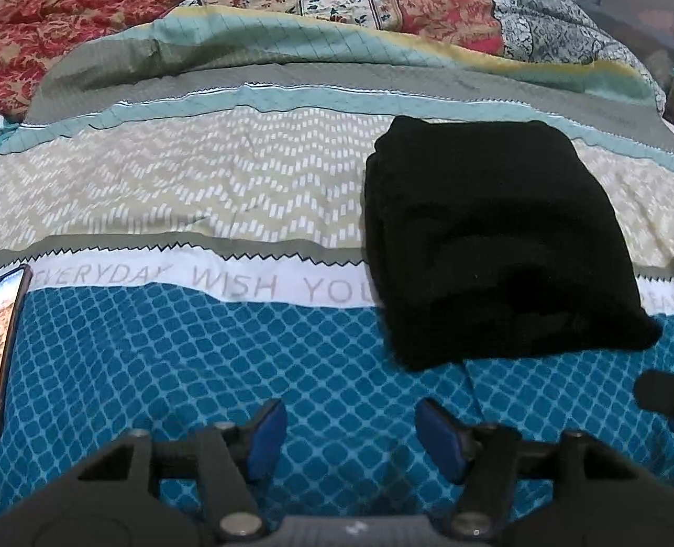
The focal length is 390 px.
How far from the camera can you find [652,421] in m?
0.18

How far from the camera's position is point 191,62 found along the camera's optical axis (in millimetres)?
607

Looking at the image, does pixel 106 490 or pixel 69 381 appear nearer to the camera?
pixel 106 490

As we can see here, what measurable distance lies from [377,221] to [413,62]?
473 millimetres

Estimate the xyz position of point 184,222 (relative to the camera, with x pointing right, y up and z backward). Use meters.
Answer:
(-0.123, 0.044, -0.300)

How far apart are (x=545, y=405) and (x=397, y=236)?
0.441ft

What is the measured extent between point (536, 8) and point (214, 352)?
974mm

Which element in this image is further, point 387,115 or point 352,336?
point 387,115

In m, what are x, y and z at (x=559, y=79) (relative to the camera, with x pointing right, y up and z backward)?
(0.440, 0.412, -0.636)

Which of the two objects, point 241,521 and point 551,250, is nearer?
point 241,521

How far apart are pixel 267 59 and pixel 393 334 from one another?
1.883 ft

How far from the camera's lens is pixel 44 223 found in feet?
1.03

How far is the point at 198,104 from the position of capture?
1.647 ft

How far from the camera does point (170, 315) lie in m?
0.23

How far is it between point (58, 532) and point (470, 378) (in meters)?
0.21

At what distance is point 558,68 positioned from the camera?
619 mm

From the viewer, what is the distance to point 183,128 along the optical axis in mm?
446

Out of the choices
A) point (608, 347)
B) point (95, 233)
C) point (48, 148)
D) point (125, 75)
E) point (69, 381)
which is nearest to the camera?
point (69, 381)

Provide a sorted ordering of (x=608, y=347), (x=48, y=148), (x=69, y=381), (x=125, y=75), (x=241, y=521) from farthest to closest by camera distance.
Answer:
(x=125, y=75) → (x=48, y=148) → (x=608, y=347) → (x=69, y=381) → (x=241, y=521)

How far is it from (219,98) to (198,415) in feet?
1.59

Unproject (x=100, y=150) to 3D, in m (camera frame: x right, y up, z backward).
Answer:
(-0.297, 0.163, -0.412)

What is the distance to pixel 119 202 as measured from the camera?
0.31 m

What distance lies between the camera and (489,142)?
28.1cm
